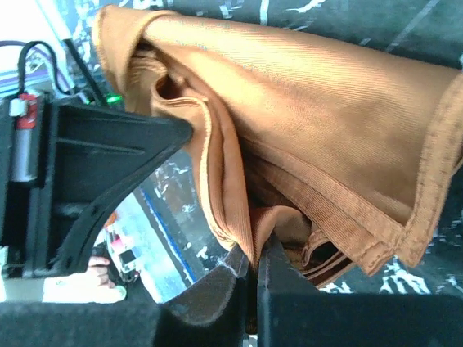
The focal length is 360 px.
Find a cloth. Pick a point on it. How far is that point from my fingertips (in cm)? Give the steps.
Where the fingertips would meet: pixel (257, 242), depth ≈ 14.9 cm
Cloth: pixel (339, 126), depth ≈ 12.4 cm
Ahead = object depth - fingertip depth = 12.4 - 14.9 = -2.5 cm
Right of the fingertips ≈ 3.0 cm
Down from the fingertips ≈ -4.3 cm
Total distance = √(ahead² + right² + down²) = √((-2.5)² + 3.0² + (-4.3)²) = 5.8 cm
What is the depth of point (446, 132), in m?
0.093
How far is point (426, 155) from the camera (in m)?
0.100
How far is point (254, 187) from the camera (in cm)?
18.1
